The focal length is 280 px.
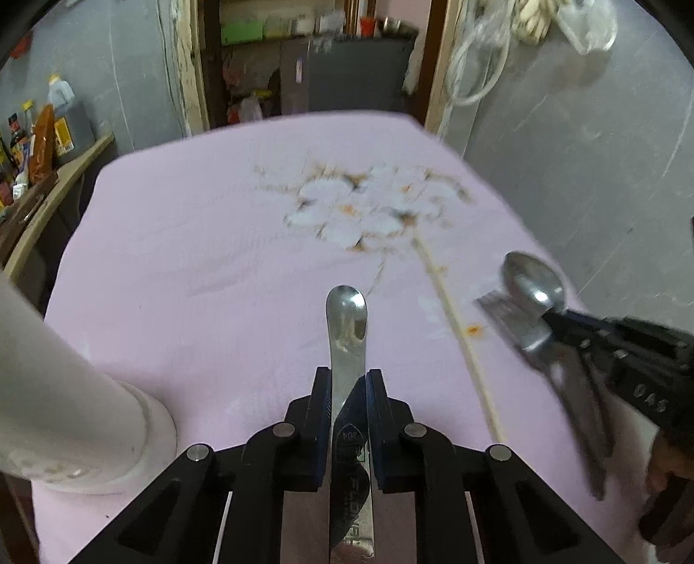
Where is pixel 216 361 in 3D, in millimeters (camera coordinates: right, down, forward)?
(-72, 42, 138)

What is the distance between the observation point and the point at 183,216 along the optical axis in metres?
0.21

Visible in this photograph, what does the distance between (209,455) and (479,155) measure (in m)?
0.98

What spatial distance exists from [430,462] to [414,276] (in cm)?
13.4

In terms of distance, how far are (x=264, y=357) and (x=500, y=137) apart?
0.87m

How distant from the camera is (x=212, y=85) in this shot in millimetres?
1002

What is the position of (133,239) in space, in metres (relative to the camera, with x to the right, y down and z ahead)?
(-0.189, -0.042, 0.194)

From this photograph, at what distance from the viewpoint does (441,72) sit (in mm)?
634

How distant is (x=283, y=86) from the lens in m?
1.12

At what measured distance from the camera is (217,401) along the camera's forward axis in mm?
124

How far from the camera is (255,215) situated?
8.56 inches

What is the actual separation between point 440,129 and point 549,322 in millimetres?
837

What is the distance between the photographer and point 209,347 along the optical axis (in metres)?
0.14

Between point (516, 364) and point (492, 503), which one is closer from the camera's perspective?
point (492, 503)

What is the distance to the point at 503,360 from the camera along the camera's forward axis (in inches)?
5.70

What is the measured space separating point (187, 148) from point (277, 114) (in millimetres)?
1370

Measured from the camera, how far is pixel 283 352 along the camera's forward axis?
0.14 m

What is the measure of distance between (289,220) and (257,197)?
48 millimetres

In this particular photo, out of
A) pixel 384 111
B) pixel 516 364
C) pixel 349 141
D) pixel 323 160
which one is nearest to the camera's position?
pixel 516 364

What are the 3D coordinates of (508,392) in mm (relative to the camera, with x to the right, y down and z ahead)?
(93, 61, 132)

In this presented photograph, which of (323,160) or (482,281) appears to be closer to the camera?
(482,281)

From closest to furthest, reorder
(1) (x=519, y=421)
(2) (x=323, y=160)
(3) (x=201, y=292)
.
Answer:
1. (1) (x=519, y=421)
2. (3) (x=201, y=292)
3. (2) (x=323, y=160)

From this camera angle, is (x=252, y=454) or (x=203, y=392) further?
(x=203, y=392)
